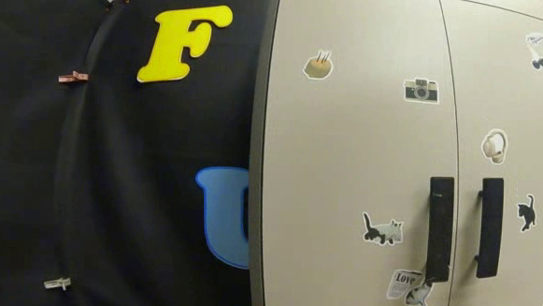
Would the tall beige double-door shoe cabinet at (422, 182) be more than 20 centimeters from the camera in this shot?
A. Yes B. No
A. Yes
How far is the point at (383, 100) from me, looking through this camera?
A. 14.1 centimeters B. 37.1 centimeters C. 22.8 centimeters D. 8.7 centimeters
B. 37.1 centimeters
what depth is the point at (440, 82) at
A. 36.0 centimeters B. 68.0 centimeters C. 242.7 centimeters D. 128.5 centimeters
A. 36.0 centimeters
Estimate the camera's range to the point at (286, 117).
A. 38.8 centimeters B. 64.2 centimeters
A. 38.8 centimeters
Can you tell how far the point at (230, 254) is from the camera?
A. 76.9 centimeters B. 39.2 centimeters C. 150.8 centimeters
A. 76.9 centimeters
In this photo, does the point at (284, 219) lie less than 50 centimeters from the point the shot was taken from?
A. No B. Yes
B. Yes
